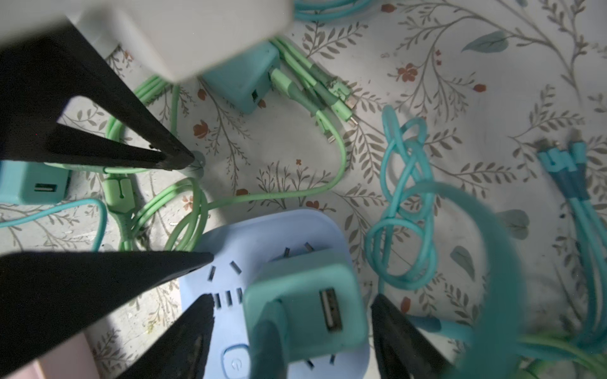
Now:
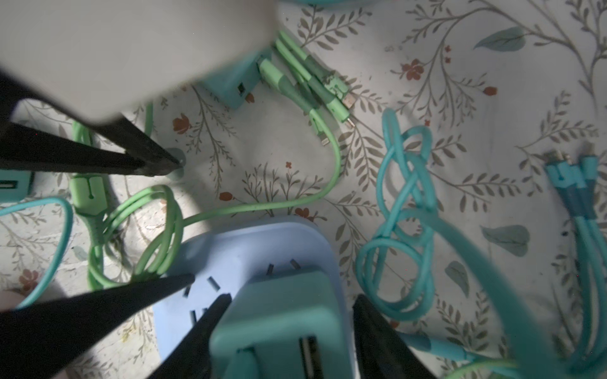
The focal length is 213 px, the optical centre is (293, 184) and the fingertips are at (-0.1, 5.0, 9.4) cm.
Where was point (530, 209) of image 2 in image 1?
[527, 194]
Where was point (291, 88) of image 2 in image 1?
[298, 93]
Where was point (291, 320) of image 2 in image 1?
[312, 275]
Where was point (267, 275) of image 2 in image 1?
[285, 257]
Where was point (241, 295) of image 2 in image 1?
[264, 269]
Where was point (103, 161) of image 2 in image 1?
[131, 155]
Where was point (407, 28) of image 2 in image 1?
[400, 37]
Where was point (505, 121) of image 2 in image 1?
[496, 114]
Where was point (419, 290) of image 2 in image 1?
[423, 259]
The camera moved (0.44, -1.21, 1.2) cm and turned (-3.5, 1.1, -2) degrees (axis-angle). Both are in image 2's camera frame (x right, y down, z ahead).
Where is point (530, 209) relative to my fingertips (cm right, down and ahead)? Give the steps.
Same point in image 1: (527, 194)
Lens distortion: small
Corrected for the turn = (527, 194) rotated by (3.5, -1.1, 2) degrees = (517, 189)
Shift in y = 189 − 209 = -20 px
Pixels from centre = 189 − 184 = 5 px
Depth = (focal length × move down − pixels from centre × move ahead) ÷ shift = (213 × (-1.21) − 5 × 1.2) ÷ (-20) = (-257.73 − 6) ÷ (-20) = -263.73 ÷ (-20) = 13.2 cm
Right of the camera = (x − centre x) × depth ÷ focal length = (530 − 293) × 13.2 ÷ 213 = 14.7 cm
Down from the camera = (y − centre y) × depth ÷ focal length = (209 − 184) × 13.2 ÷ 213 = 1.5 cm
Offset = (right, down, depth) − fingertips = (14.7, 1.5, 13.2) − (-0.1, 5.0, 9.4) = (14.8, -3.5, 3.8) cm
Would the fingertips close on that exact spot? no
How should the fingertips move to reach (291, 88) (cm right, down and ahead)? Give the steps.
Same point in image 1: (298, 93)
Lens distortion: small, but non-square pixels can throw off triangulation
Estimated depth ≈ 12.1 cm
Right of the camera ≈ -0.1 cm
Down from the camera ≈ -5.1 cm
Offset = (right, down, depth) − fingertips = (-0.1, -5.1, 12.1) − (-0.1, 5.0, 9.4) = (0.0, -10.1, 2.7) cm
Would the fingertips close on that exact spot? no
